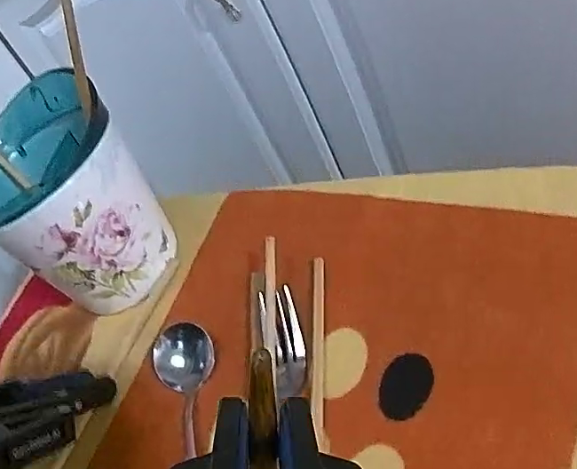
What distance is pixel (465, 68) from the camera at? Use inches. 22.4 inches
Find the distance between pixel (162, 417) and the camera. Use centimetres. 29.9 centimetres
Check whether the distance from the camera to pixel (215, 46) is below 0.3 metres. No
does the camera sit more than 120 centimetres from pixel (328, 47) No
